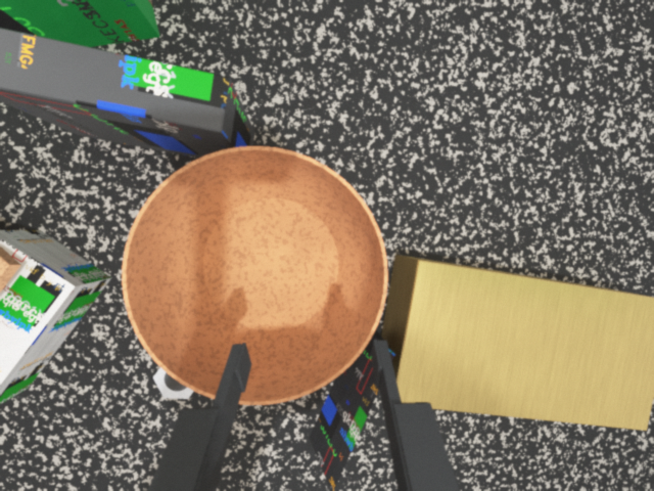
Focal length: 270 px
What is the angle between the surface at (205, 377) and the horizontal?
88°
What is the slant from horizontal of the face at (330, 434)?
70°
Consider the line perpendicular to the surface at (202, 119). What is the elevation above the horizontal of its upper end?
90°
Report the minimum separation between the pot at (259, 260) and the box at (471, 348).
27 millimetres
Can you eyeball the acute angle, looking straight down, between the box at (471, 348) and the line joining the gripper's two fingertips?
11°
